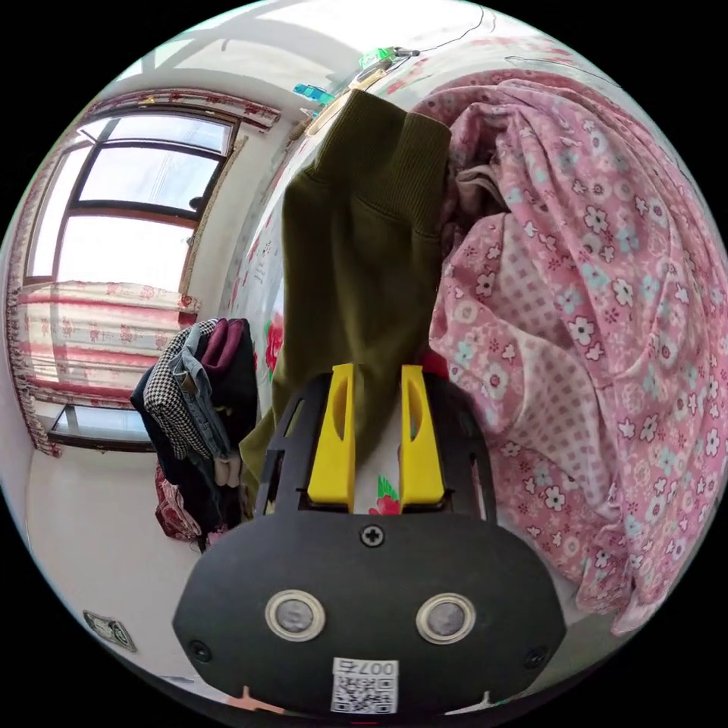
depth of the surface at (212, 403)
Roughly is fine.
About 39 cm
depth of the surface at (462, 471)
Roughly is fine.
About 6 cm
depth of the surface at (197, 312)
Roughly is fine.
About 115 cm
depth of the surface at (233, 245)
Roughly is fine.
About 115 cm
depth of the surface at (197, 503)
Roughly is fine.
About 59 cm
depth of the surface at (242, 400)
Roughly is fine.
About 42 cm
